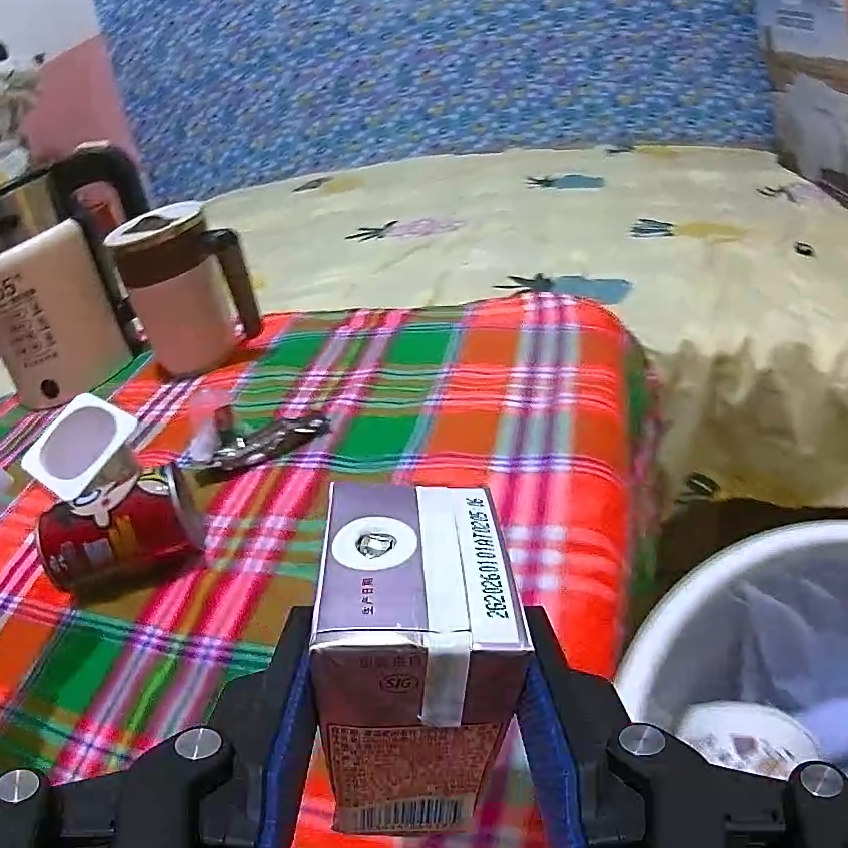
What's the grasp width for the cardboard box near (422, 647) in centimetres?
About 4 centimeters
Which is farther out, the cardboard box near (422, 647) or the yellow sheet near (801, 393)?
The yellow sheet
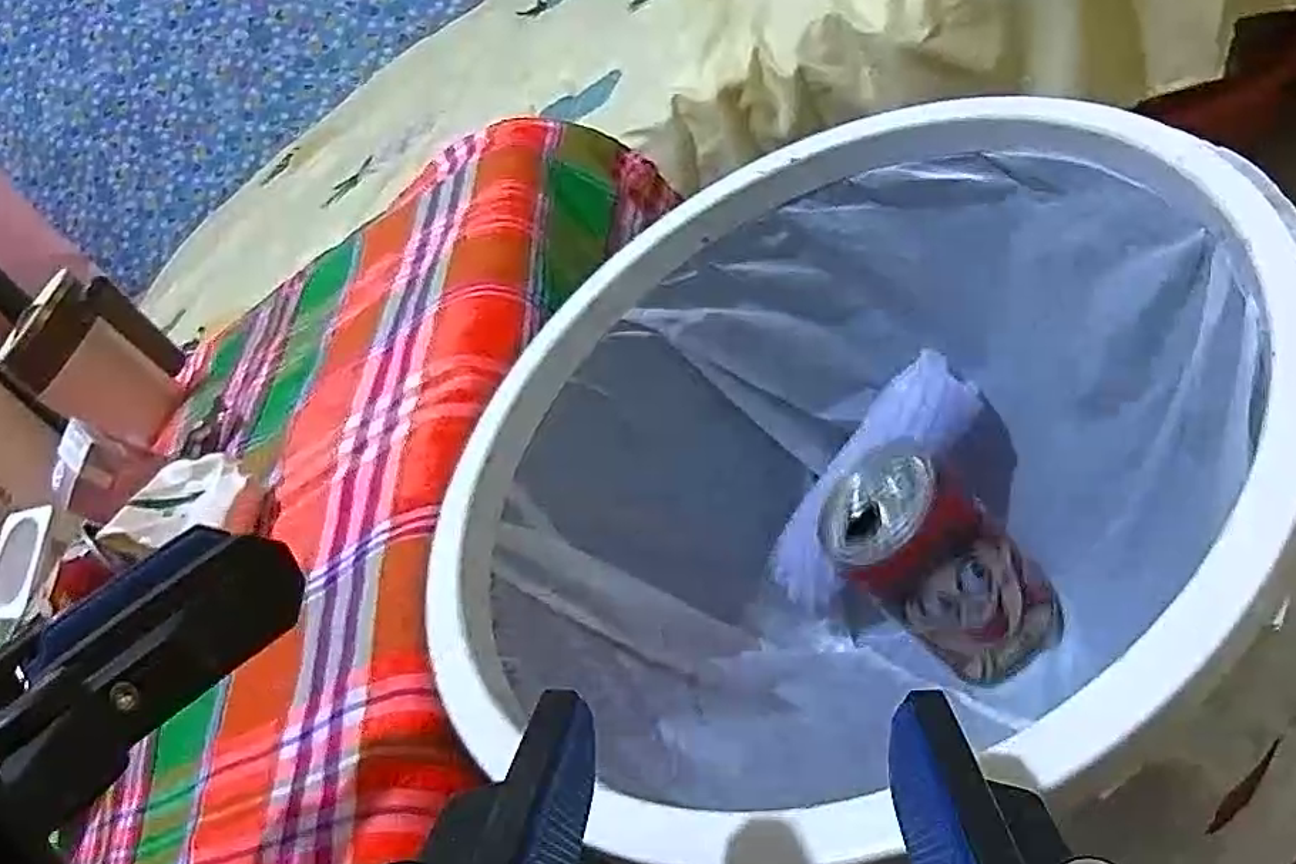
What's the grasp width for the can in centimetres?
About 5 centimeters
